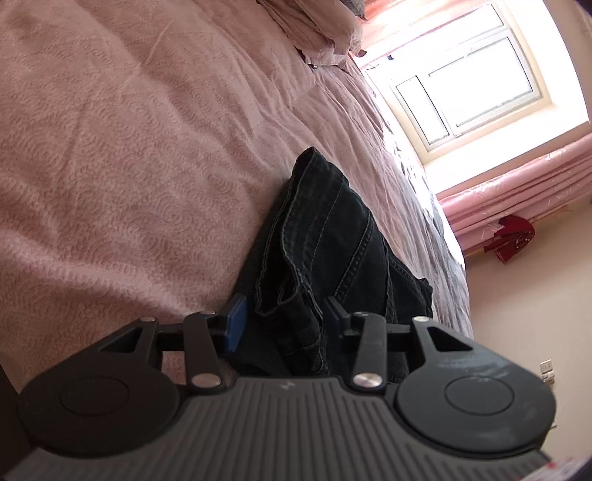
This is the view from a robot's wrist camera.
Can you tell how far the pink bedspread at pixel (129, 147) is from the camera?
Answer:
142 mm
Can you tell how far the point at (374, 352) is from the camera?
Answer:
75 mm
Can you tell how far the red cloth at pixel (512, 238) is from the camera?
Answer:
1712 mm
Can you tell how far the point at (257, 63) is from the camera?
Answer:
402 mm
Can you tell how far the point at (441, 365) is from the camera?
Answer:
62 mm
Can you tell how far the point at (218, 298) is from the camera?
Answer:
167 mm
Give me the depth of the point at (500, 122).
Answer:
1899 mm
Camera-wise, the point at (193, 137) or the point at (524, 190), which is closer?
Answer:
the point at (193, 137)
